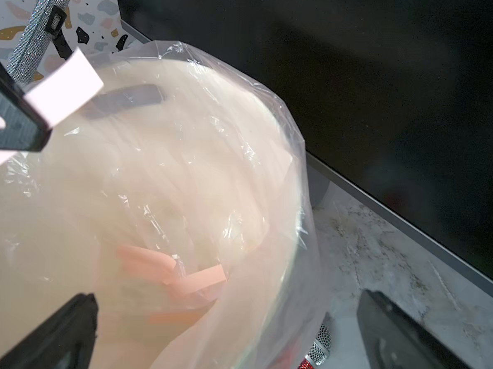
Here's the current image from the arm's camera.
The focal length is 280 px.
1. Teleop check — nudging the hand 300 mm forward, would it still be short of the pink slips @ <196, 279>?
no
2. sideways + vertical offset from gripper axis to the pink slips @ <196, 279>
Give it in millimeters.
left: 45 mm and down: 215 mm
